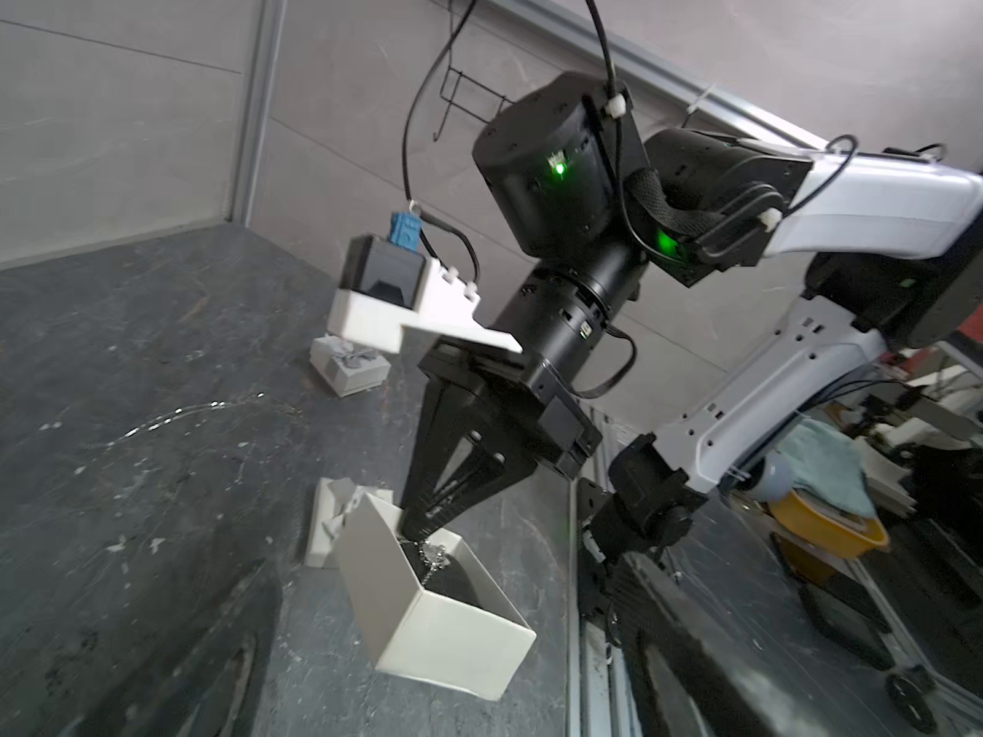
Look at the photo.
does the white box at (x=437, y=640) fall within 20 centimetres of gripper tips
Return a boolean.
Answer: True
